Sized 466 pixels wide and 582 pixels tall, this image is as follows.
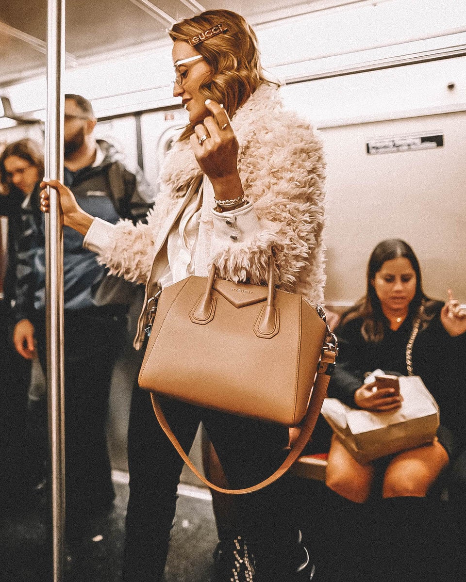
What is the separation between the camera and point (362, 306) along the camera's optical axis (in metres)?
1.94

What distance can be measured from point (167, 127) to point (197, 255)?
4.07 feet

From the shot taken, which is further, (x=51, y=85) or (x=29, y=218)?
(x=29, y=218)

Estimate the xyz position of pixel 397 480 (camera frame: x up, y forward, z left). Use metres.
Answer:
(-0.70, 1.60, -0.61)

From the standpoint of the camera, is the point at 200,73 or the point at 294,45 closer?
the point at 200,73

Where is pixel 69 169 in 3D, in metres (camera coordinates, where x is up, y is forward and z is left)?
(0.62, 2.22, 0.84)

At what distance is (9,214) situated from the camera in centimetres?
249

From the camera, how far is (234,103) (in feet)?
4.01

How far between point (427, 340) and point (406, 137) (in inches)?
33.3

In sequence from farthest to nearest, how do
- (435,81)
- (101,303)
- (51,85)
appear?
(101,303) → (435,81) → (51,85)

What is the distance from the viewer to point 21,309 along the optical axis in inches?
92.1

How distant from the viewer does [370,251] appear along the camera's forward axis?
1930mm

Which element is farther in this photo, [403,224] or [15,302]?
[15,302]

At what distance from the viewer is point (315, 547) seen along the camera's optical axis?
182 cm

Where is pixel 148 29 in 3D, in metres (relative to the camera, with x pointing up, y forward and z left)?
(1.05, 1.75, 0.34)

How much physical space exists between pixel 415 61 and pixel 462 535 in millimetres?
1964

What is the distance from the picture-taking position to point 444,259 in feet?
5.90

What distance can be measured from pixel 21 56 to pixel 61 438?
174 centimetres

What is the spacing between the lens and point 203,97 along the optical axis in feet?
3.93

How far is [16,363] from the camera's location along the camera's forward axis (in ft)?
8.66

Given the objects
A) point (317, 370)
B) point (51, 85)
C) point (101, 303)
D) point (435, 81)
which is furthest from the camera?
point (101, 303)

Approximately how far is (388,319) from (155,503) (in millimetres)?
1183

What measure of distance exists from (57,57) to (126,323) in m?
1.35
